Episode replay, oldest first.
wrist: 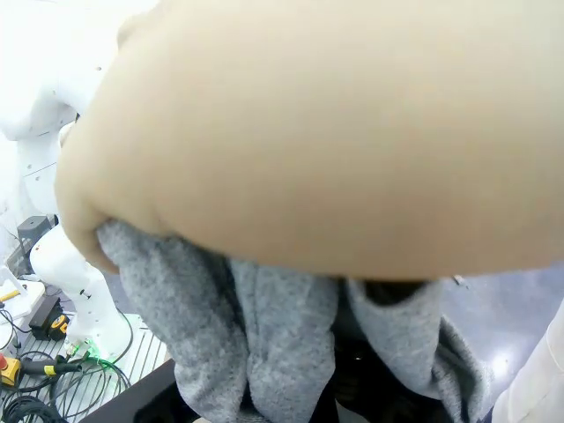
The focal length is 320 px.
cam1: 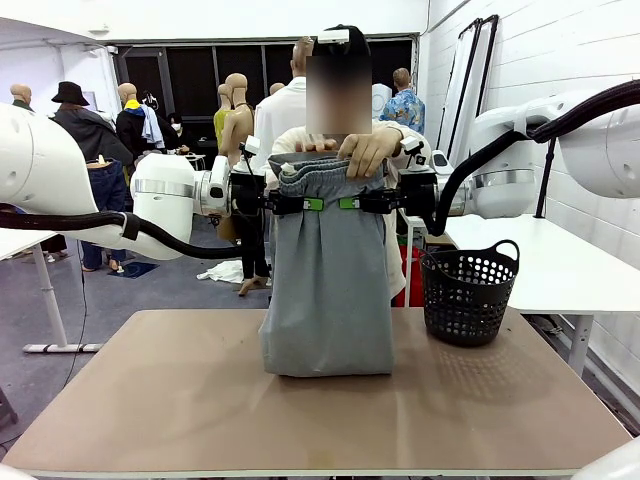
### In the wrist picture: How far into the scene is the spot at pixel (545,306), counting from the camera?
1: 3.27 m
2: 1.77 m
2

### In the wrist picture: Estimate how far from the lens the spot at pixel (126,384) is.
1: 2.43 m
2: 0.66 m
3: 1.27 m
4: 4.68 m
2

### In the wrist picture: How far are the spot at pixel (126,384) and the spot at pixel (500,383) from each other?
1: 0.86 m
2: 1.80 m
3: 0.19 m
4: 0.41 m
2

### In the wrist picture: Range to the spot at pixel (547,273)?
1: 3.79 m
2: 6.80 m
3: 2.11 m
3

